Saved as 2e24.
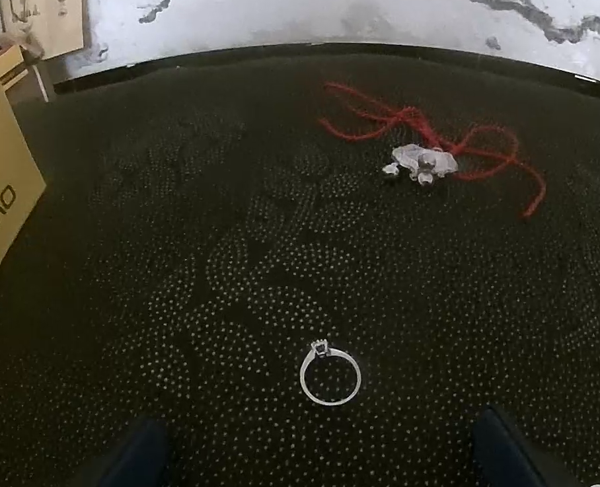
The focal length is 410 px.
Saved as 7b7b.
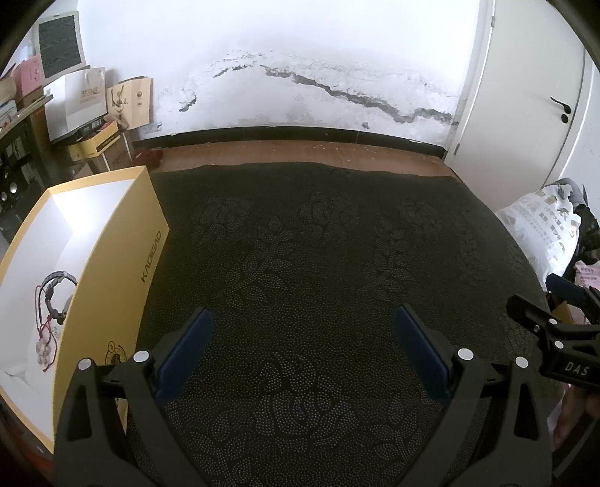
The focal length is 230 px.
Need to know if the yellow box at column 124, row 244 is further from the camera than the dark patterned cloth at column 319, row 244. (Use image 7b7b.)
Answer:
No.
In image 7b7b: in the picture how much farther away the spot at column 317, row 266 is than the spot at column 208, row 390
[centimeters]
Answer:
10.5 centimetres.
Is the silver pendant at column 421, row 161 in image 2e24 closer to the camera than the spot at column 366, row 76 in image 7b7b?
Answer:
Yes.
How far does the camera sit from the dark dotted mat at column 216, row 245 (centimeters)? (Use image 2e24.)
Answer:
16.7 centimetres.
